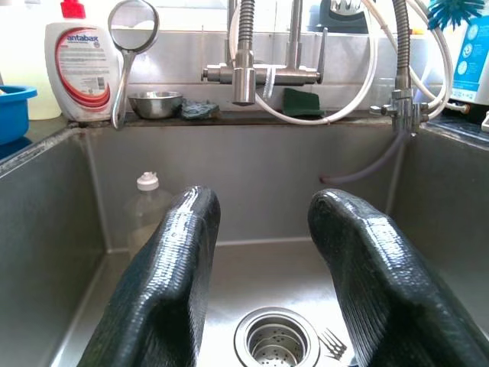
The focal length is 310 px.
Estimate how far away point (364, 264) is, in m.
0.066
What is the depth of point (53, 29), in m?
0.400
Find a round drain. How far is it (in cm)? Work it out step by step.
Location: (273, 336)
Opposite edges: (234, 337), (316, 337)
Size in pixels = 316 - 234 = 82 px
Actual size ≈ 10.4 cm
Distance = focal length · actual size / size in pixels = 310 · 10.4 / 82 = 39.3 cm
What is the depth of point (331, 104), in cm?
53.5
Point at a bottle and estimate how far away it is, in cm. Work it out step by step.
Location: (82, 59)
Opposite edges: (46, 63), (116, 57)
Size in pixels = √((116 - 46)² + (63 - 57)²) = 70 px
Actual size ≈ 9.1 cm
Distance = focal length · actual size / size in pixels = 310 · 9.1 / 70 = 40.3 cm
